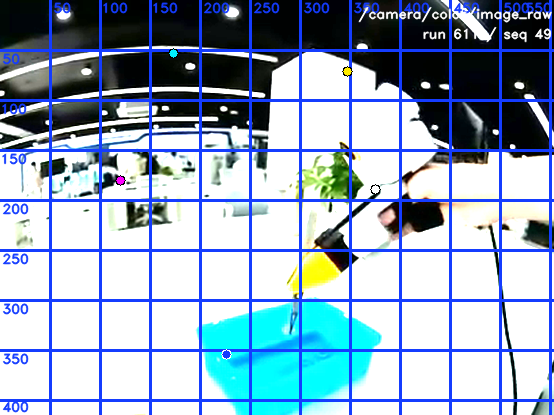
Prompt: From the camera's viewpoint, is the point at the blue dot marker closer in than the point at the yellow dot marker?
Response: yes

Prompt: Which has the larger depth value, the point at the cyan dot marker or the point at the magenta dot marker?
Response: the point at the magenta dot marker

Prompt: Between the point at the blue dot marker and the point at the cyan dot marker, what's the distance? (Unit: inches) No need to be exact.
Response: 159 in

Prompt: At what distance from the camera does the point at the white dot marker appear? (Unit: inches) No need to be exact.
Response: 10 in

